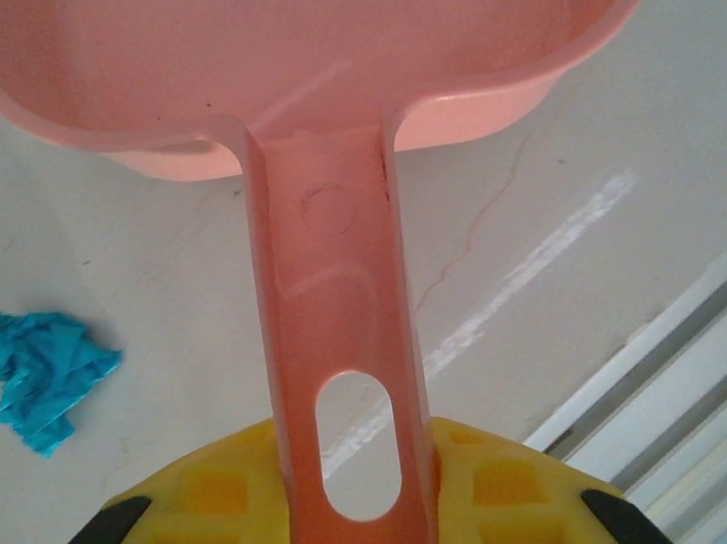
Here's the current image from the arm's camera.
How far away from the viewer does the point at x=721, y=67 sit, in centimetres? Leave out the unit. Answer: 17.1
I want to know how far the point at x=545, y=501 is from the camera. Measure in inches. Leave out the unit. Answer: 2.5
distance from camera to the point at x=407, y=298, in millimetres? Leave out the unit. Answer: 79
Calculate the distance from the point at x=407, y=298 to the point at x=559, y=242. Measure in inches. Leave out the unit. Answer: 4.7
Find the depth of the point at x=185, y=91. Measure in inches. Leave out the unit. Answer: 4.6
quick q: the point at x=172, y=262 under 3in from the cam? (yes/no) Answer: no
